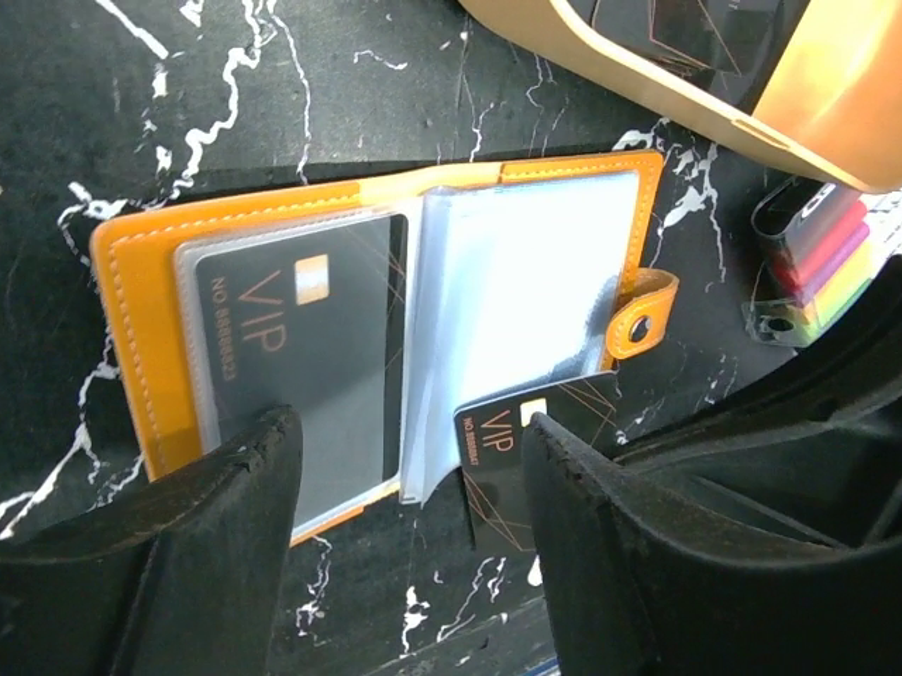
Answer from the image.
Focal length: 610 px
Query: With x growing to the right, is centre_x minus the black credit card at <295, 295>'s x less than zero?
Result: no
Query: Would a gripper nudging the tan tray at <854, 120> straight to the image's closest side edge push it right or left?
Result: right
Query: If the black credit card at <295, 295> must leave the photo by the nearest side, which way does it travel, right or left?
Result: left
